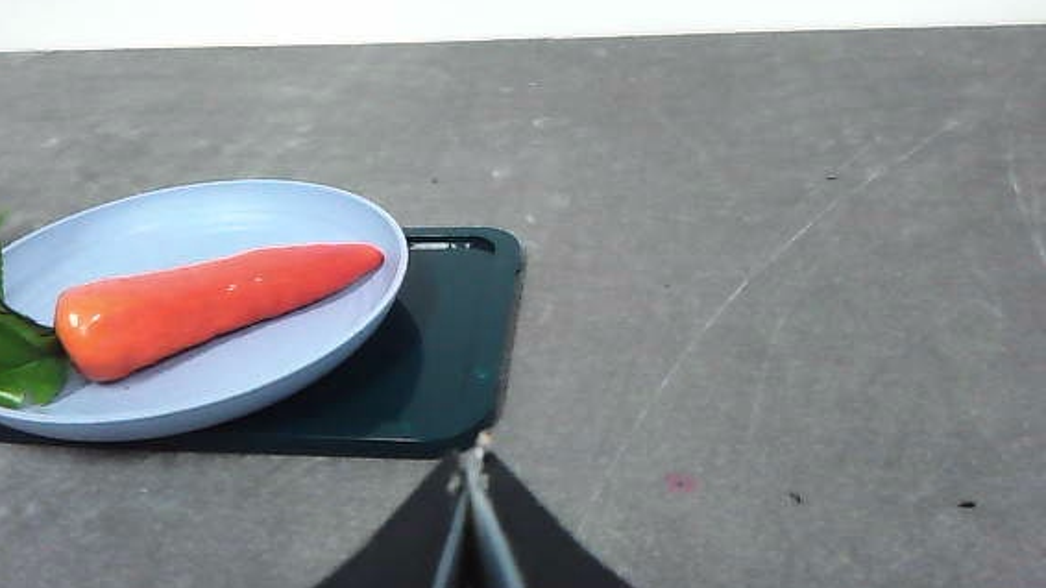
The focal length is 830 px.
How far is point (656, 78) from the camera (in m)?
0.618
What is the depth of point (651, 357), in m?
0.340
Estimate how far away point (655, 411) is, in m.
0.313
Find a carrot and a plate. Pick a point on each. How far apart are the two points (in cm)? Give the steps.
Carrot: pixel (119, 324), depth ~ 31.8 cm
Plate: pixel (255, 355), depth ~ 34.7 cm
Offset across the image ~ 4.6 cm
Depth offset = 34.7 - 31.8 = 2.9 cm
Distance = sqrt(offset across the image**2 + depth offset**2) = sqrt(4.6**2 + 2.9**2) = 5.4 cm
